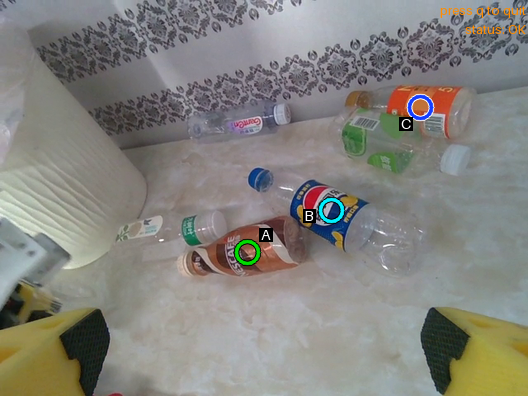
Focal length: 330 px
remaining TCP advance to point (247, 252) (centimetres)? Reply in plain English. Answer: Projected onto the approach axis, the distance from the fingertips to point (247, 252) comes to 22.4 cm.
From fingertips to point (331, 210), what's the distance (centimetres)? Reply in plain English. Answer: The straight-line distance between the gripper tips and point (331, 210) is 25.3 cm.
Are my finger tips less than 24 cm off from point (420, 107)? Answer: No
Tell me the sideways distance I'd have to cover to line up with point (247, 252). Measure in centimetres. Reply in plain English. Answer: The side-to-side move that centers the gripper on point (247, 252) is 1.8 cm left.
